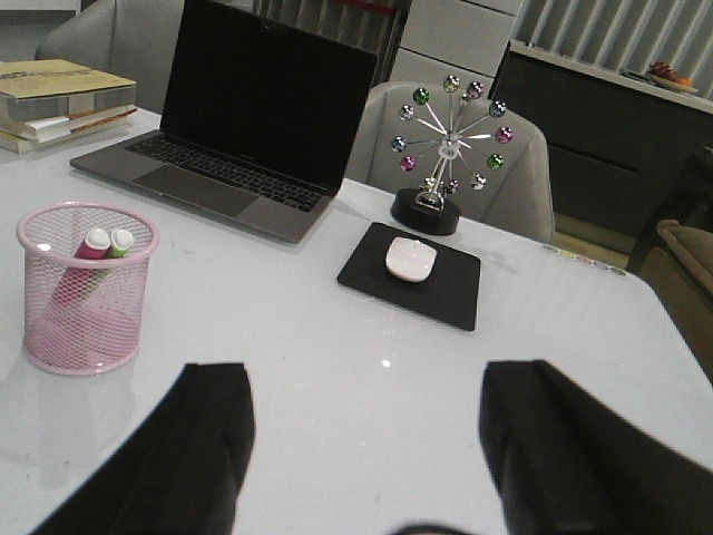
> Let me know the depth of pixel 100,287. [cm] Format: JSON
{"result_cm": 36.9}
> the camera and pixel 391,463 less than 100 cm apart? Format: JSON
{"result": true}
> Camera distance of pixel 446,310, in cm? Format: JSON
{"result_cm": 62.2}
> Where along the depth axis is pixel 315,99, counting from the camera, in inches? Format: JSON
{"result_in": 31.8}
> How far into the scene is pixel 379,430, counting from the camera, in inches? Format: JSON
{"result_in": 17.0}
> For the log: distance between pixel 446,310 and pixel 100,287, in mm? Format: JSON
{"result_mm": 376}
